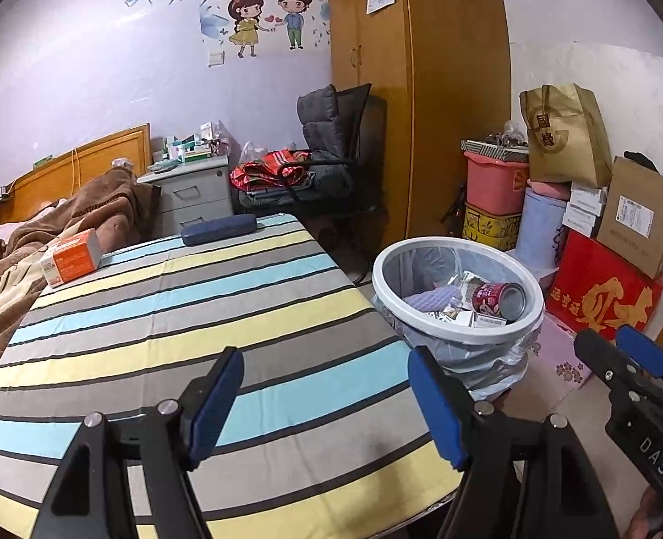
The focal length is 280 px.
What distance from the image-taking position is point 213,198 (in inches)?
41.21

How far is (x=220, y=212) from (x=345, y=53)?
0.98 metres

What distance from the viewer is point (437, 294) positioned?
384 millimetres

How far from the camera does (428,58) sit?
70.8cm

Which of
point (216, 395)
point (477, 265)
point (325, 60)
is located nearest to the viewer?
point (216, 395)

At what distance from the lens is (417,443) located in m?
0.17

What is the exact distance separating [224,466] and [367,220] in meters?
1.19

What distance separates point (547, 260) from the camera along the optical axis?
29.82 inches

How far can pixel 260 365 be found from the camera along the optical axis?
0.24 m

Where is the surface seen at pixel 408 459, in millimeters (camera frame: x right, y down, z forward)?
(54, 130, 157)

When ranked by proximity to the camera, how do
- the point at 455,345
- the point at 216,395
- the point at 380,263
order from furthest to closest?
the point at 380,263, the point at 455,345, the point at 216,395

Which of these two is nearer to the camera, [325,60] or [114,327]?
[114,327]

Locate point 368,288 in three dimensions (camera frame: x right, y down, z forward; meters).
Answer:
(0.157, 0.083, 1.203)

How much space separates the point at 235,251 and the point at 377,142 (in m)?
0.84

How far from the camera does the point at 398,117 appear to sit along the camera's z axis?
0.87m

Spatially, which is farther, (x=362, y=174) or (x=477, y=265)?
(x=362, y=174)

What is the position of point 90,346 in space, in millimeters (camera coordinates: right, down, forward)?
(-291, 92, 238)

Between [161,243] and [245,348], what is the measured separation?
37.1 cm

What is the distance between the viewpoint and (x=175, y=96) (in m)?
1.13

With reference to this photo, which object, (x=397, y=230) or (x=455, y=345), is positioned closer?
(x=455, y=345)

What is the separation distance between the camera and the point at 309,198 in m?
0.96

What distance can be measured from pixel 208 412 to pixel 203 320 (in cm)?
24.7

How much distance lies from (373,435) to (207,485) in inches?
4.91
